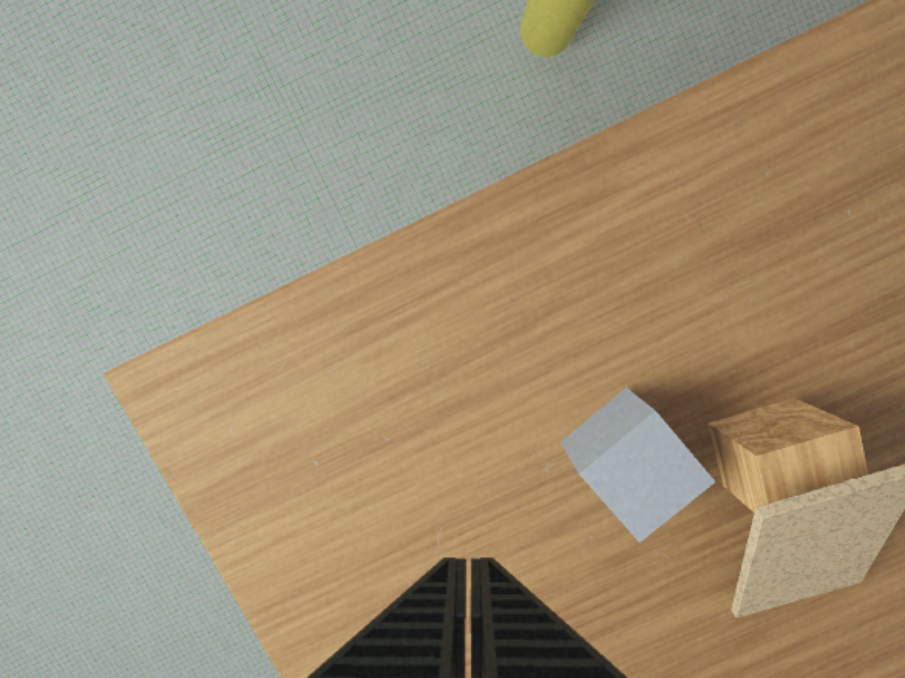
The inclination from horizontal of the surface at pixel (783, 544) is 35°.
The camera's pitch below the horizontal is 81°.
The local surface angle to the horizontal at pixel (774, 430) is 90°.
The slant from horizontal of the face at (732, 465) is 90°.
